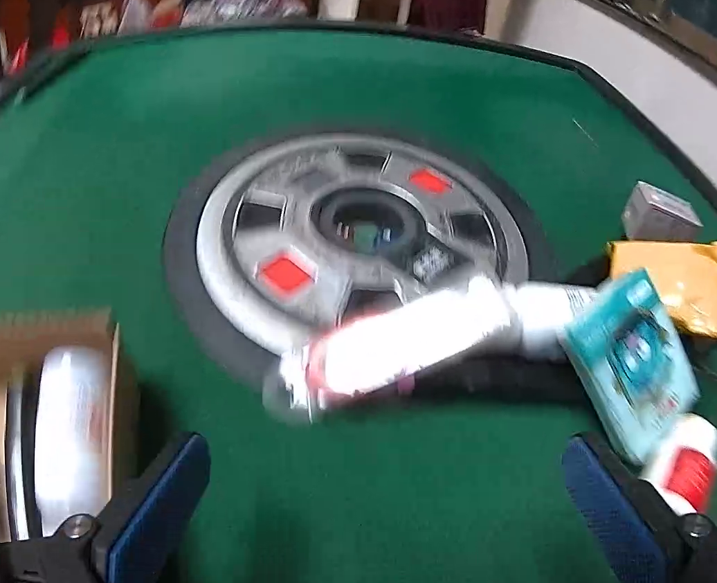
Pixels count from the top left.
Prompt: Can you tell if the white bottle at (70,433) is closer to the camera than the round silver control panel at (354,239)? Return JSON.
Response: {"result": true}

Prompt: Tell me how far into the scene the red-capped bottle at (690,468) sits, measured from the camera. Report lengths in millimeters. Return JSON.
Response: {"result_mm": 128}

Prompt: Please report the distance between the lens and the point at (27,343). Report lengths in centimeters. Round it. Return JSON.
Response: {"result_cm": 13}

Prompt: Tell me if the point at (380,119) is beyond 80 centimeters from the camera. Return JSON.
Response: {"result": false}

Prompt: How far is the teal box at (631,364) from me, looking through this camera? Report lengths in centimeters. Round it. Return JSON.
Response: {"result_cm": 15}

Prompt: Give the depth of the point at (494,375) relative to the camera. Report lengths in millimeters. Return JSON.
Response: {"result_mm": 178}

